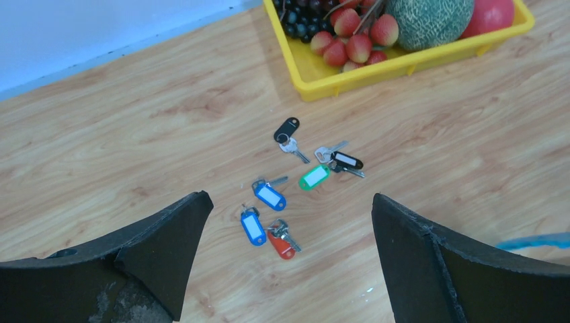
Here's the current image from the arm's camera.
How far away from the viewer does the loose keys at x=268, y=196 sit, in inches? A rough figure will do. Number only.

16

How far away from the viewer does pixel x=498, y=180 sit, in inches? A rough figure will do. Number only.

16

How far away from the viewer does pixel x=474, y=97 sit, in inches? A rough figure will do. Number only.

18

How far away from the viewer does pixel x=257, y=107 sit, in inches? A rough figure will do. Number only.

18

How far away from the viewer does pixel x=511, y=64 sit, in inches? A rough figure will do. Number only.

19

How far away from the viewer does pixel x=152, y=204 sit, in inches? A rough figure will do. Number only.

16

